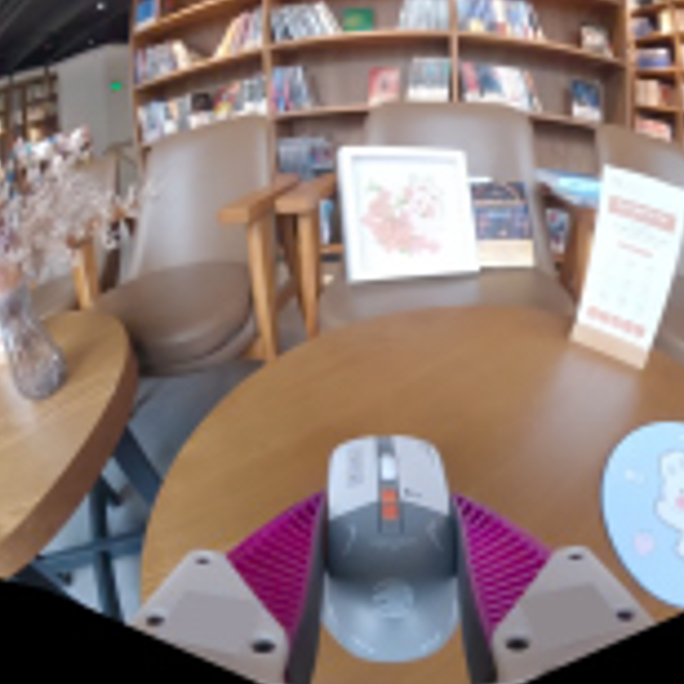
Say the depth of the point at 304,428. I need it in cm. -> Roughly 35 cm.
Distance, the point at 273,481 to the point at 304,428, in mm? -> Roughly 63 mm.
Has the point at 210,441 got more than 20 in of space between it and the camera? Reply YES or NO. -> NO.
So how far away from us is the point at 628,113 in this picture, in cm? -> Close to 122 cm.
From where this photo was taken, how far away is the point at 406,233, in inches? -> 31 in or so.
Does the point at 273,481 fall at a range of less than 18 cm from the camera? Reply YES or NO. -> NO.
